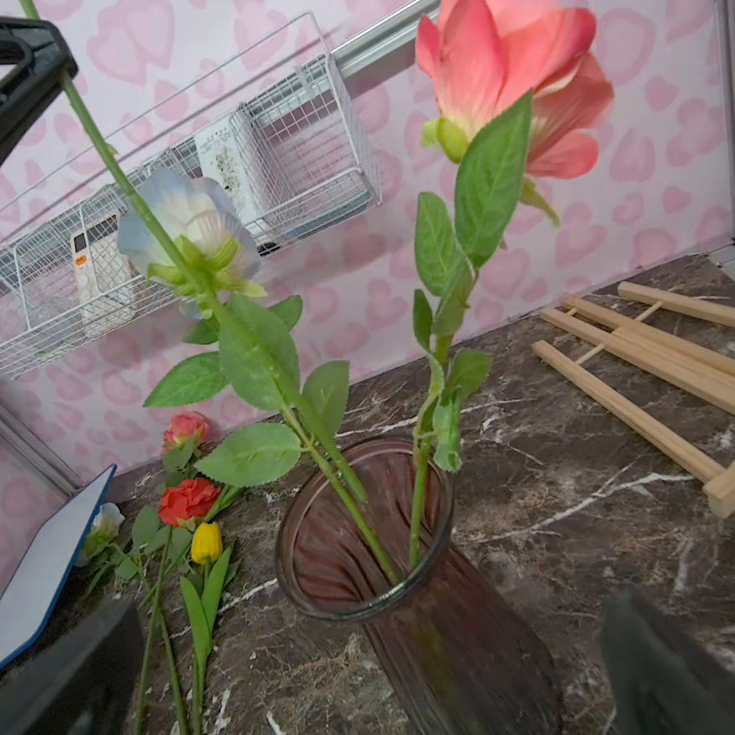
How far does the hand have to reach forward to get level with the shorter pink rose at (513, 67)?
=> roughly 0.132 meters
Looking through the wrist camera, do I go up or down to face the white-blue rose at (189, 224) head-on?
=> up
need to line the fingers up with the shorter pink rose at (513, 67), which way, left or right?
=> right
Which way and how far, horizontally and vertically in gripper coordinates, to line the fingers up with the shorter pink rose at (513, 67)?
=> right: 0.052 meters and up: 0.098 meters
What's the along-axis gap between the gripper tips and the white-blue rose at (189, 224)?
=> roughly 0.217 meters
